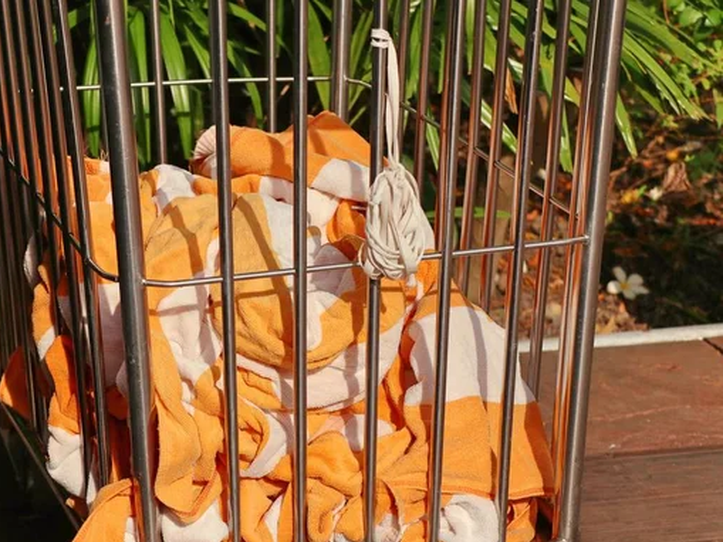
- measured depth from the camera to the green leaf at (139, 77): 10.0 feet.
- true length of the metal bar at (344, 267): 1.6 feet.
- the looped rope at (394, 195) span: 0.9 feet.
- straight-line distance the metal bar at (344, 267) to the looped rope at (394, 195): 0.4 feet.
